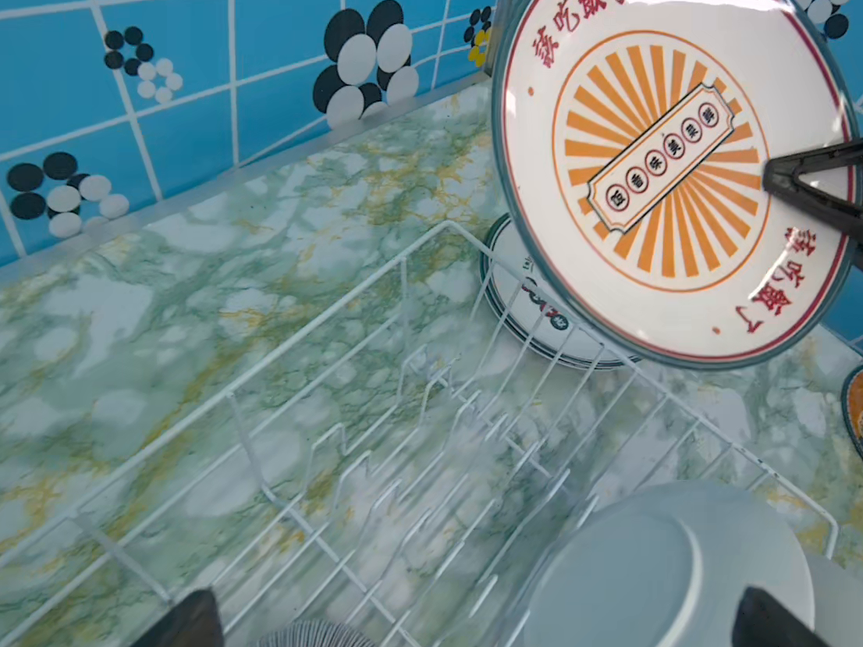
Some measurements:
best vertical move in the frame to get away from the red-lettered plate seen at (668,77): down
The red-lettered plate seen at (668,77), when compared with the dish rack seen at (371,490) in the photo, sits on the right.
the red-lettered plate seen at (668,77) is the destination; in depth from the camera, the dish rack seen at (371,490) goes closer
